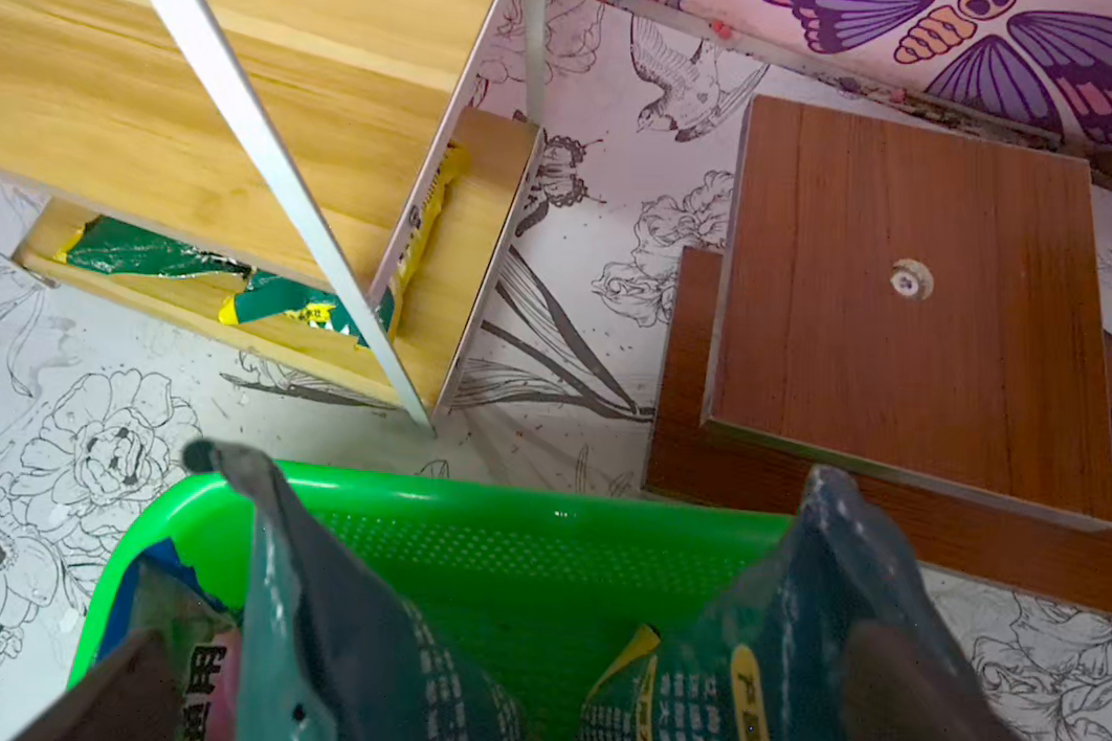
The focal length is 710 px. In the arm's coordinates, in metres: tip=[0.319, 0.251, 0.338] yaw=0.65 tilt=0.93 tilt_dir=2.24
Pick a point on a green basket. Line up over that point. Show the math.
Green basket: at (533, 577)
Spot straight below the gripper: (528, 658)
Gap right in the picture ≈ 0.002 m
Gap up in the picture ≈ 0.035 m
Picture right, in the arm's axes = (cos(yaw), sin(yaw)) = (cos(0.65), sin(0.65)) = (0.796, 0.605)
Picture up, in the arm's axes = (-sin(yaw), cos(yaw)) = (-0.605, 0.796)
Move = gap right × picture right + gap up × picture up = 0.002 × (0.796, 0.605) + 0.035 × (-0.605, 0.796) = (-0.020, 0.029) m
Goal = tip + move = (0.319, 0.251) + (-0.020, 0.029) = (0.299, 0.280) m
Length of the move = √((-0.020)² + 0.029²) = 0.035 m
Lined up before the move (within 0.02 m)? 0.035 ≥ 0.02, so no
